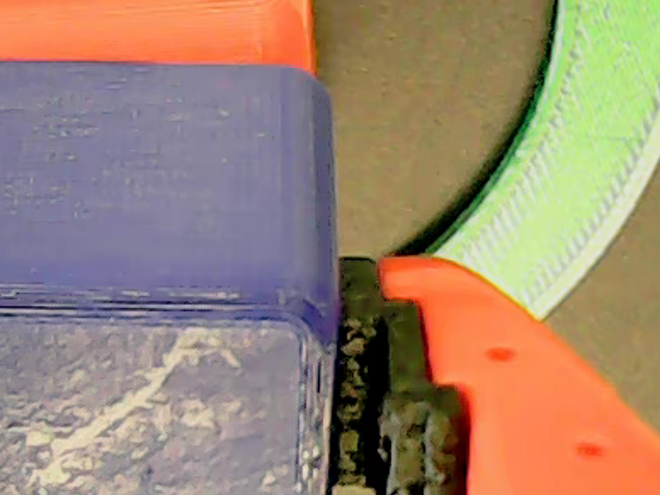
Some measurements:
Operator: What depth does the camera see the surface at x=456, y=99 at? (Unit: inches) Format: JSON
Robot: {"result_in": 6.9}
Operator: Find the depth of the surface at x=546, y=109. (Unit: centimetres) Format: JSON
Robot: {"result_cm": 17.4}
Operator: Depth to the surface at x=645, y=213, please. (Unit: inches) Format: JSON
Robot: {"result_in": 7.1}
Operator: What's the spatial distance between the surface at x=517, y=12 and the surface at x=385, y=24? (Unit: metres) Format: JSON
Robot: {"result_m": 0.020}
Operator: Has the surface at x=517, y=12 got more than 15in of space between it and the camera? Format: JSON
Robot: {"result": false}
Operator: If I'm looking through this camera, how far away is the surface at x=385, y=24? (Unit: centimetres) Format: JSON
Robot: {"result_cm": 17.0}
